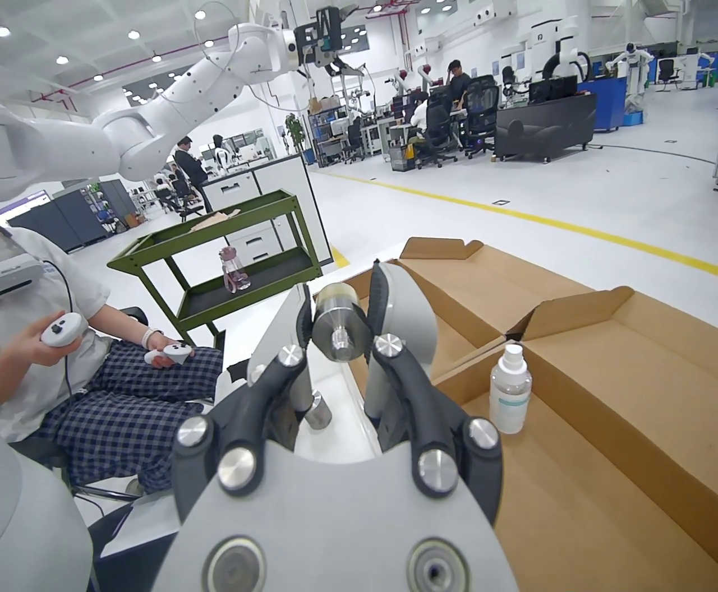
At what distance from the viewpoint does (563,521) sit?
0.235m

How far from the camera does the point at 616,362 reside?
1.006 ft

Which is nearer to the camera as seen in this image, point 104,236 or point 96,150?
point 96,150

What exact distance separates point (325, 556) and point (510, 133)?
14.312ft

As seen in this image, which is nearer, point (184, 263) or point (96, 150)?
point (96, 150)

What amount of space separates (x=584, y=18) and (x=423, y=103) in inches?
144.43

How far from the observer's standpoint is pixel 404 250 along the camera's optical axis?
24.23 inches

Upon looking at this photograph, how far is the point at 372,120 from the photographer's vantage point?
18.491 ft

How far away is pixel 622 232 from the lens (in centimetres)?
156.0

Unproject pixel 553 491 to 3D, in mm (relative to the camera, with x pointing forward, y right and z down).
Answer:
(258, 219, 215)

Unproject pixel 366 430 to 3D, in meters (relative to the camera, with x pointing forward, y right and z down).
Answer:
(0.378, 0.028, 0.205)

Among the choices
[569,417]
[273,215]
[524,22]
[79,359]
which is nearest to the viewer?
[569,417]

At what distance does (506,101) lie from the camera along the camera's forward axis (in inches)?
146.97

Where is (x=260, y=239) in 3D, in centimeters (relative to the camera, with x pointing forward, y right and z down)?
(215.0, -69.2, -37.7)

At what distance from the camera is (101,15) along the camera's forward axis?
12.379 ft

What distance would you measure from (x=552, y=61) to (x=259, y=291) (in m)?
4.102

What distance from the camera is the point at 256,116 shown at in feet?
19.346

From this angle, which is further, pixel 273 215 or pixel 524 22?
pixel 524 22

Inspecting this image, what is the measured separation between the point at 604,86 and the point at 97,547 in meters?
5.795

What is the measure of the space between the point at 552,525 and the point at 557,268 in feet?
5.211

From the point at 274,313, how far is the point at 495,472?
2.279 ft

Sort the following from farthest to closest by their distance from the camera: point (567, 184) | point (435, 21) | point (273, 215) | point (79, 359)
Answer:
point (435, 21) → point (567, 184) → point (273, 215) → point (79, 359)

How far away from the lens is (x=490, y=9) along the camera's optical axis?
16.361 feet
